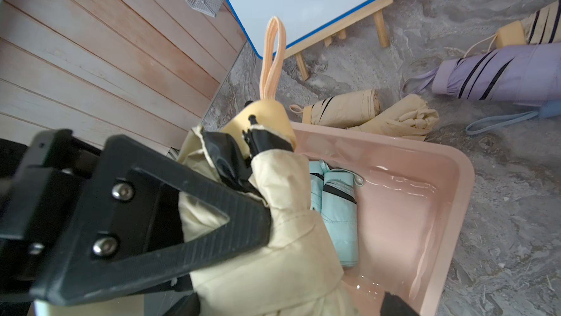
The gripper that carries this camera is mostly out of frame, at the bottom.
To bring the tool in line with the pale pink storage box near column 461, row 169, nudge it right.
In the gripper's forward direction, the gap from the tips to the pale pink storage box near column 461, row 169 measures 14 cm.
